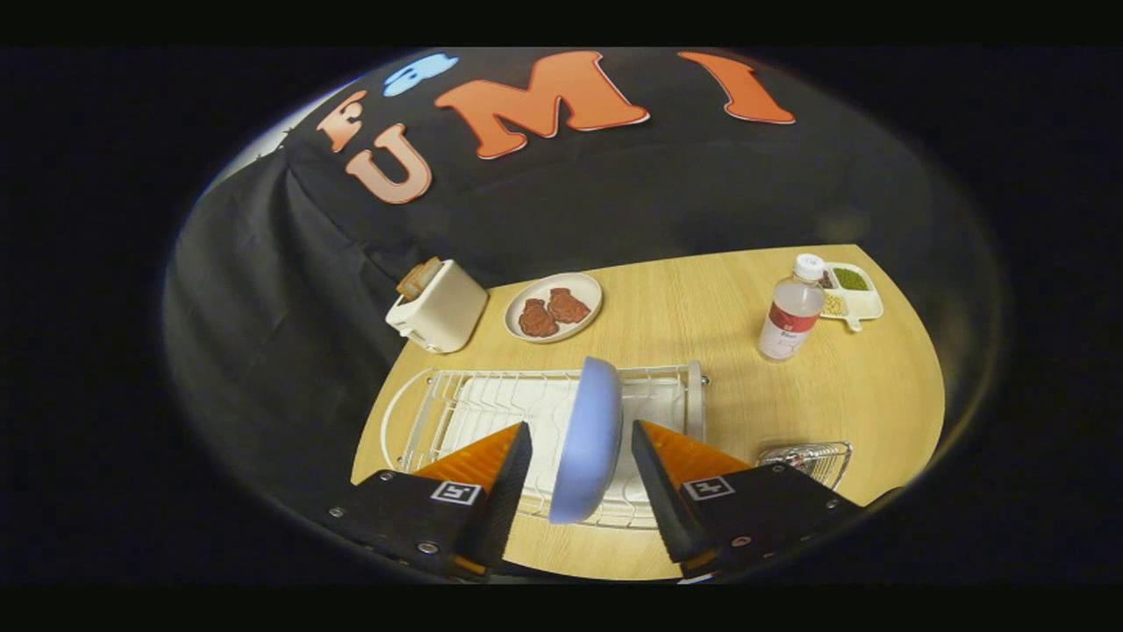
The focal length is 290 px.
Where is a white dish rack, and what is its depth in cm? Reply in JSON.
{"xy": [477, 402], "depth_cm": 44.9}
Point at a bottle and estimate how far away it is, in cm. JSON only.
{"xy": [801, 297], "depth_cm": 21.1}
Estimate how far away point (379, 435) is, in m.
0.500
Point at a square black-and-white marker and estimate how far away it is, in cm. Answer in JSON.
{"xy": [454, 492], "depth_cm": 7.1}
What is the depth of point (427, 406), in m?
0.416
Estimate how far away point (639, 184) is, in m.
0.448
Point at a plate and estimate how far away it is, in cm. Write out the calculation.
Position in the image: (582, 286)
Edge pixels: (505, 323), (602, 294)
Apparent size = √((602 − 505)² + (323 − 294)²) = 101 px
Physical size ≈ 19.1 cm
Distance from the camera = focal length × physical size ÷ apparent size = 290 × 19.1 ÷ 101 = 54.8 cm
